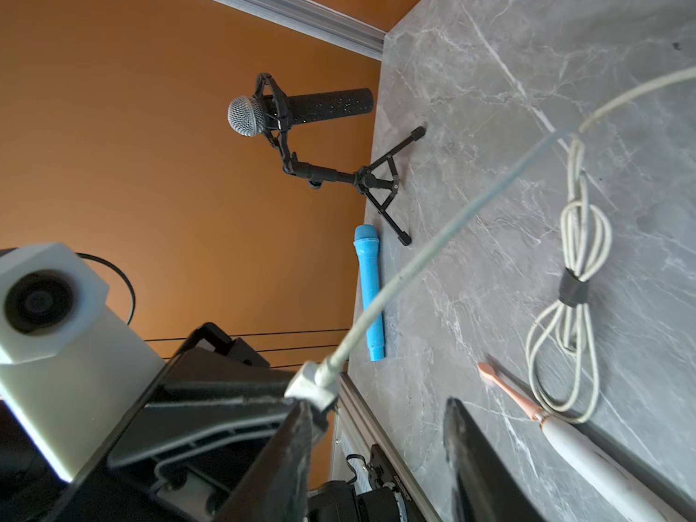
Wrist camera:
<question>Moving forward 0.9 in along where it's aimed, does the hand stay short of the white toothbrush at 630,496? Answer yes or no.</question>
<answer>yes</answer>
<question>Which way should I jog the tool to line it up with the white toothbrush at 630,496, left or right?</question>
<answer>right</answer>
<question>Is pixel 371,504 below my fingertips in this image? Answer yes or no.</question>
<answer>yes</answer>
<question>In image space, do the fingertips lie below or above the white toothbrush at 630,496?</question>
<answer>above</answer>
